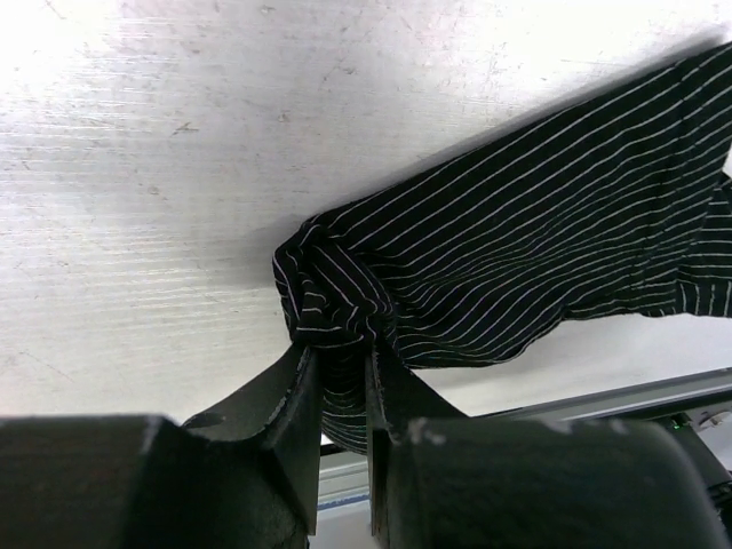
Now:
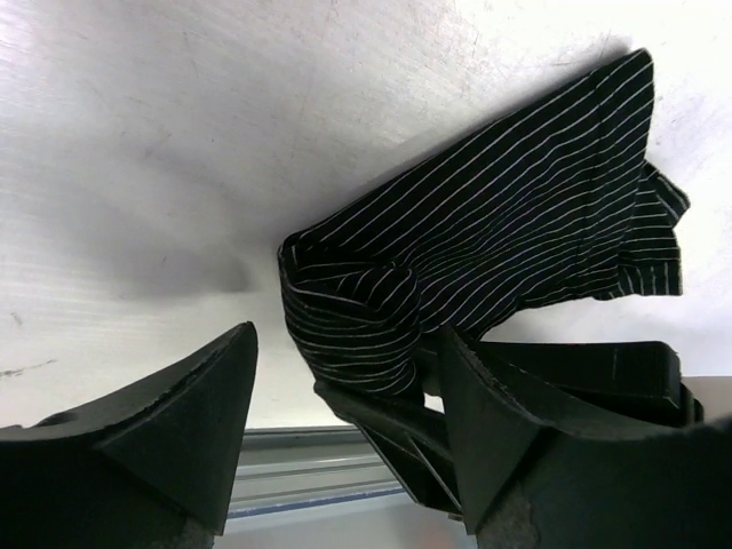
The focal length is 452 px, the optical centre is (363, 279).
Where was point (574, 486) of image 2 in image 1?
on the gripper
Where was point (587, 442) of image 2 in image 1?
on the gripper
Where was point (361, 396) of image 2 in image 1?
moved
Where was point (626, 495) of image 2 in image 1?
on the gripper
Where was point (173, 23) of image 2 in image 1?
out of view
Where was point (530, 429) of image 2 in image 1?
on the gripper
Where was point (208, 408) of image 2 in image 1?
on the gripper
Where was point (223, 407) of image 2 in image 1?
on the gripper
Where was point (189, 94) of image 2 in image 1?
out of view
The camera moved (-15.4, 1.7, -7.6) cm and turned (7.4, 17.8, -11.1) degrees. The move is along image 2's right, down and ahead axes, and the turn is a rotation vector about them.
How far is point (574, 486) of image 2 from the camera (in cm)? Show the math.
Match in image 1: it moves with the camera, so can't triangulate
Estimated depth ≈ 5.5 cm
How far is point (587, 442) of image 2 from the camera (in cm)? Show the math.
Match in image 1: it moves with the camera, so can't triangulate
Estimated depth ≈ 5.1 cm
